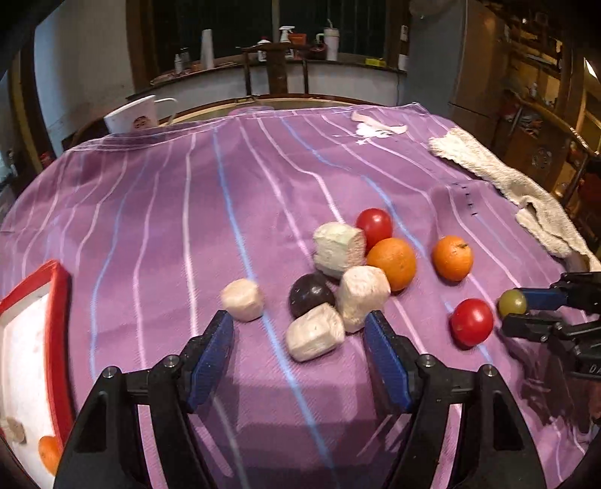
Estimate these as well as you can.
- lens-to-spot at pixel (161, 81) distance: 0.940 metres
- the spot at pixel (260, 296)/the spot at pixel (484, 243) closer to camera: the spot at pixel (260, 296)
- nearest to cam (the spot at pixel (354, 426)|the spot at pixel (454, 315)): the spot at pixel (354, 426)
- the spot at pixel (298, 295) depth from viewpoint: 0.128 metres
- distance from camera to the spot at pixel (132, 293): 0.139 metres
